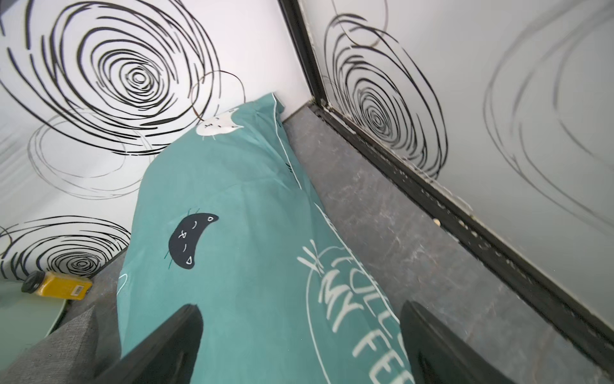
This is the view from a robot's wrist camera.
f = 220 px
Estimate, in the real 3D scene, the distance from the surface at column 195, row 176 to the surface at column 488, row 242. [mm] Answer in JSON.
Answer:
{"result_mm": 454}
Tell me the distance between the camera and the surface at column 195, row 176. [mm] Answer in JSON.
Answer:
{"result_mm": 329}
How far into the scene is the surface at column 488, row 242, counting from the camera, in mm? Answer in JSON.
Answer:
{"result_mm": 324}
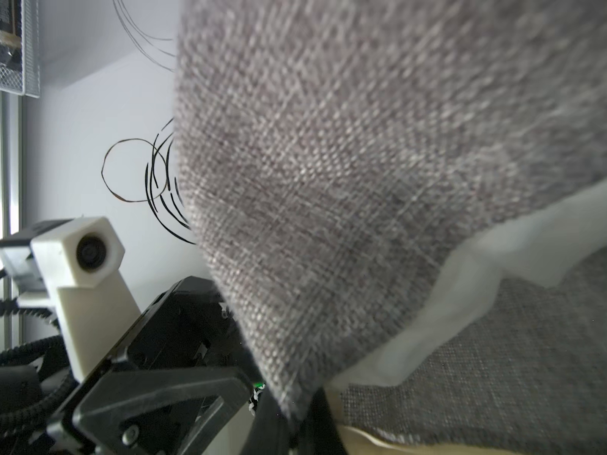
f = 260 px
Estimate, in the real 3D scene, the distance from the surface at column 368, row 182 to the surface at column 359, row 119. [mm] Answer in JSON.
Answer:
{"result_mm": 12}
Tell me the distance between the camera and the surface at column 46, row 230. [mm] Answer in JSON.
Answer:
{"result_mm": 131}
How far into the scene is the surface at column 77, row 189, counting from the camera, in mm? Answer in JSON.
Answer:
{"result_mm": 457}
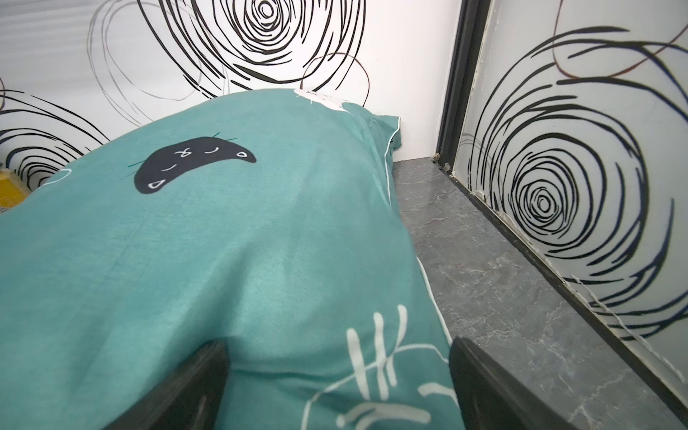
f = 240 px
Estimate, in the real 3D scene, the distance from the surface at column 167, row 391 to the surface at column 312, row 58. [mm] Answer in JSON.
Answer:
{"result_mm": 451}
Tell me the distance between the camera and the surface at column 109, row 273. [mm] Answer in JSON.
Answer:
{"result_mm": 103}
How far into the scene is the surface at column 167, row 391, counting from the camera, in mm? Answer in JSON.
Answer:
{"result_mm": 68}
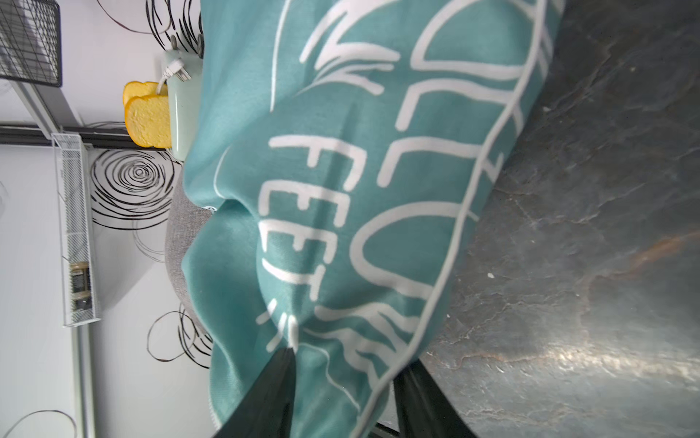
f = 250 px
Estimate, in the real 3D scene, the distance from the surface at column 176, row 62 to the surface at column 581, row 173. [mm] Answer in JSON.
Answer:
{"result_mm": 625}
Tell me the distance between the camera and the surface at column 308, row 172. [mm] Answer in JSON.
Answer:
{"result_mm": 91}
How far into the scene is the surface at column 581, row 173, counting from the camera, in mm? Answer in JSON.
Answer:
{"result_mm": 152}
